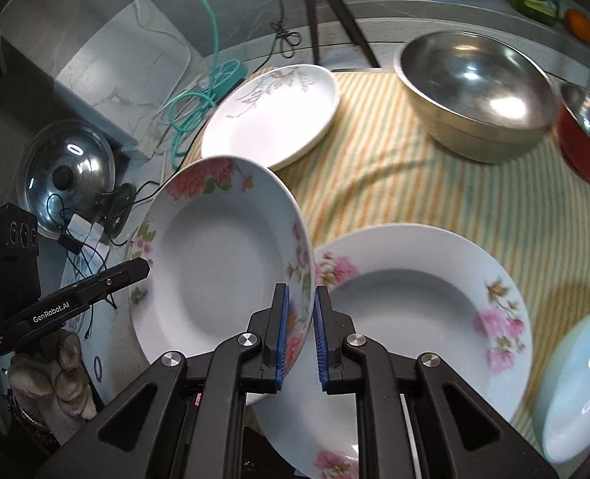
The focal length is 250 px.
What's the depth of point x=468, y=403 in this frame (centimetres)?
Answer:
Roughly 4.4 cm.
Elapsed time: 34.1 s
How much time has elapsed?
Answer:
34.1 s
I'm trying to figure out if the pale leaf-patterned plate at x=272, y=114 or the striped cloth at x=396, y=177 is closer to the camera. Which?
Answer:
The striped cloth.
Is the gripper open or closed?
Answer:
Closed on a plate's rim
Check whether the distance from the camera to the matching floral plate at x=424, y=297 is below 9 cm. Write 1 for yes and 0 for no.
Answer:
0
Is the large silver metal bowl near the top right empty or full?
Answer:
The metal bowl is empty.
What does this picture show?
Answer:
A black gripper holds a floral-rimmed white plate above a striped cloth set with other plates and bowls, with cables and a metal lid off to the left.
Need depth of point x=391, y=191 from the camera. (in centimetres)
Answer:
Roughly 19.2 cm.
